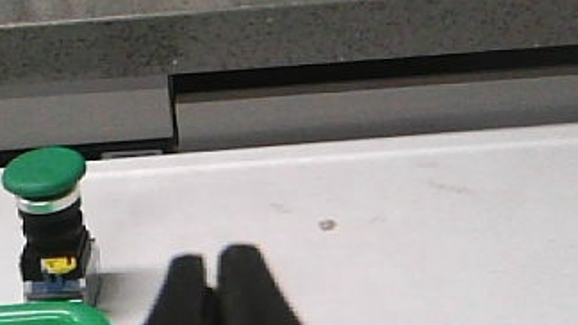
distance from camera to the green button? Tell me briefly. -> The green button sits about 0.397 m away.
Would you mind estimating how wide the green button is? Tell me briefly. -> About 0.037 m.
